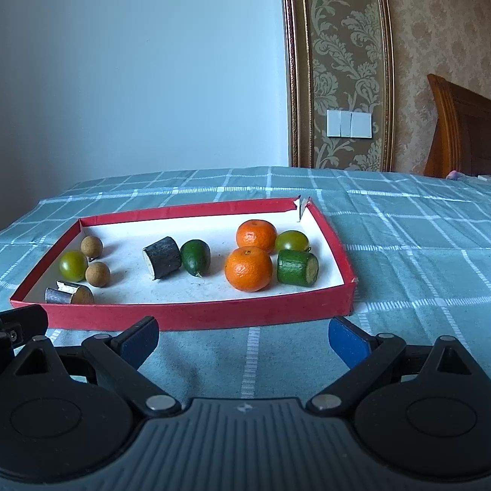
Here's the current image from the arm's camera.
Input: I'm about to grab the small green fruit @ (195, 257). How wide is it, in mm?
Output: 29 mm.
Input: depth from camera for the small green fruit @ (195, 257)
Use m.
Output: 0.265 m.
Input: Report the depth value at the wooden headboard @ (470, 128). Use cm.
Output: 80.5 cm.
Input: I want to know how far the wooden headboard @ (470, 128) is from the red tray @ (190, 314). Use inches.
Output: 50.1 in.
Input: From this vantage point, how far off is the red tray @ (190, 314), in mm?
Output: 200 mm.
